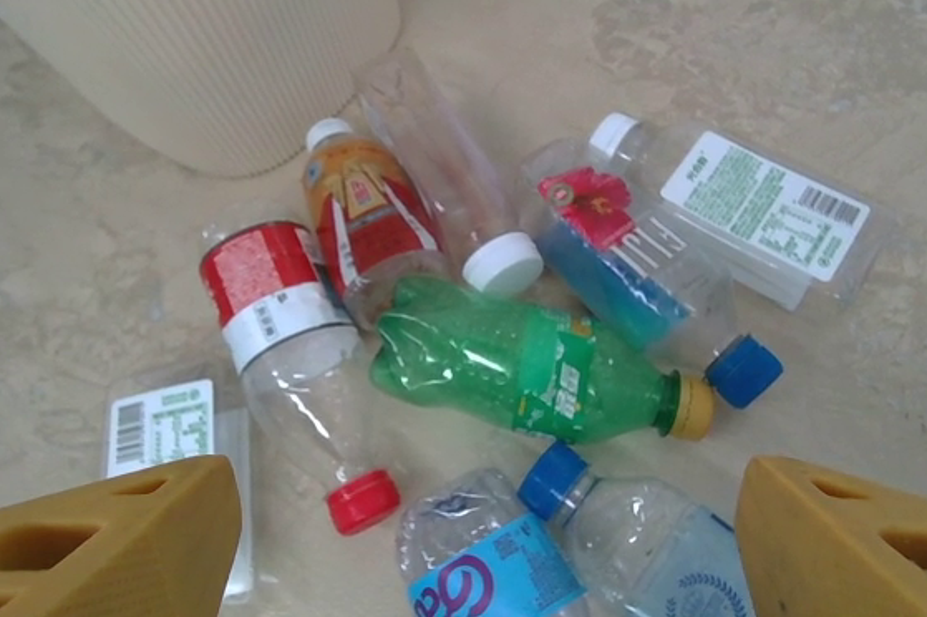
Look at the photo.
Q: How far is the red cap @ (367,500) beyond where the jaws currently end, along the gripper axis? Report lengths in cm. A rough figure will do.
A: 14 cm
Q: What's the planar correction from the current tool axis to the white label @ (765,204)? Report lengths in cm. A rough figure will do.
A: right by 14 cm; down by 6 cm
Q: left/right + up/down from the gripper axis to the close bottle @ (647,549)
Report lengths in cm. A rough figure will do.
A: right by 6 cm; down by 15 cm
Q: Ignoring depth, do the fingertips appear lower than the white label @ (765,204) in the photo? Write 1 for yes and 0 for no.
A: 1
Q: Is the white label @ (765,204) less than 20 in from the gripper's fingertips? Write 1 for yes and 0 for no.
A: 1
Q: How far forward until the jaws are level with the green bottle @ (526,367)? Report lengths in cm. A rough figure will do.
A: 17 cm
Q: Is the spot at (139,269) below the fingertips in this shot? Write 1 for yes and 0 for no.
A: 0
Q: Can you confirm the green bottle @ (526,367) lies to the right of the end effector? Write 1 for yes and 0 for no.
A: 1
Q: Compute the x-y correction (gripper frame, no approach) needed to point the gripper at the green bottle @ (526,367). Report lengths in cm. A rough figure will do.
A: right by 2 cm; down by 11 cm
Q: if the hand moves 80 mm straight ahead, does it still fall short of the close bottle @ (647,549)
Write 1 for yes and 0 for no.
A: 1
